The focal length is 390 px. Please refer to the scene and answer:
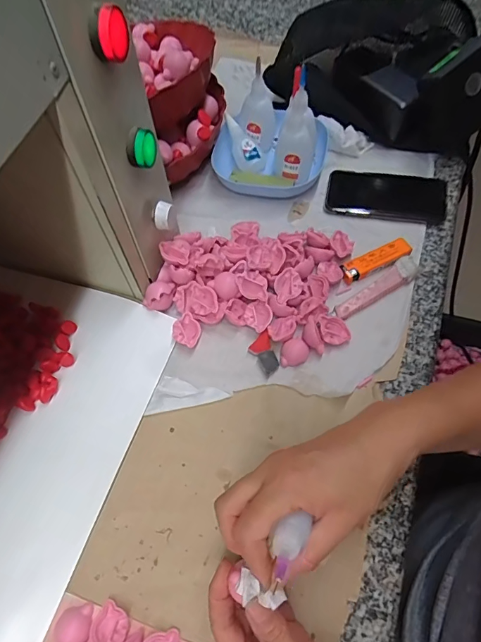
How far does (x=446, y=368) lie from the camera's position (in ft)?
3.589

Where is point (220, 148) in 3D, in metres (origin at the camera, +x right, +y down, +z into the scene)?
(-0.026, -0.214, 0.558)

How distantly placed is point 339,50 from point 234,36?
0.776 ft

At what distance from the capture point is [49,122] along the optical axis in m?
0.281

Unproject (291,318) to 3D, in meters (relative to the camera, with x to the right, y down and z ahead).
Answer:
(0.052, 0.002, 0.418)

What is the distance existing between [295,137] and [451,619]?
489mm

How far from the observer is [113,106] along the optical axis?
13.01 inches

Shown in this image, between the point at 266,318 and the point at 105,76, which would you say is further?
the point at 266,318

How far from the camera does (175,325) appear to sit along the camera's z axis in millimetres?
414

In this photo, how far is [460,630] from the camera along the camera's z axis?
9.39 inches

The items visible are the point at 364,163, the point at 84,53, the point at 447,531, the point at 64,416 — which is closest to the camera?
the point at 84,53

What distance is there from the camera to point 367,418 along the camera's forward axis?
0.877 ft

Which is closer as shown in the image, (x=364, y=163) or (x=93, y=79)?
(x=93, y=79)

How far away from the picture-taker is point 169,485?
0.336m

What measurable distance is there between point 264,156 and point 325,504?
453 millimetres

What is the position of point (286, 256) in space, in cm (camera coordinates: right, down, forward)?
(4.9, -6.3, 44.5)

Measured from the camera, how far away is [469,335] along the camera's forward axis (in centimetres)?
112.8

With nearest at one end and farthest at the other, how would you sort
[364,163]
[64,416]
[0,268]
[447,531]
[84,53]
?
[84,53], [447,531], [64,416], [0,268], [364,163]

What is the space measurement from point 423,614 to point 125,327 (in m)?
0.378

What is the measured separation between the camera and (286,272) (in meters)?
0.425

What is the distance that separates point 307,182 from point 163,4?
564 millimetres

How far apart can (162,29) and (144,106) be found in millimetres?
292
